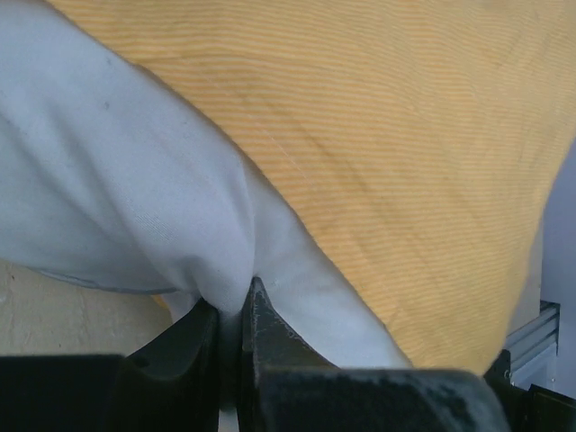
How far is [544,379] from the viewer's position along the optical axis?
72.6 cm

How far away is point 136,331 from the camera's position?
0.27 metres

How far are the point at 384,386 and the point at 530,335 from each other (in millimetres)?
774

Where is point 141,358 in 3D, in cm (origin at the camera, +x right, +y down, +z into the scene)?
(-2.9, 2.8, 7.3)

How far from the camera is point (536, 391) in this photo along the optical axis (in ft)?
1.61

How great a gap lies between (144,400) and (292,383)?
0.02 m

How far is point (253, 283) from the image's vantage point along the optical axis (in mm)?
133

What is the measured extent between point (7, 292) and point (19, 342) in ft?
0.11

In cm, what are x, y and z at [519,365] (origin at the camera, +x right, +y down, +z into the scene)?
(37.8, 24.6, 65.4)

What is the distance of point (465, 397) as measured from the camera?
33mm

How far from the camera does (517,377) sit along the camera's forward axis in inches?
25.56

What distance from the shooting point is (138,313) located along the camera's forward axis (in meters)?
0.26

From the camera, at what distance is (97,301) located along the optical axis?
24.7cm

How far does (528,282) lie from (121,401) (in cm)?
75.7

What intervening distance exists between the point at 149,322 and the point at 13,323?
0.08 meters

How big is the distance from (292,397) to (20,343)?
25.7 cm

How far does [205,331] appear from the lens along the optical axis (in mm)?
91

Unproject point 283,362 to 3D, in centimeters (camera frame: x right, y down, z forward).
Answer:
(0.0, 1.3, 3.3)
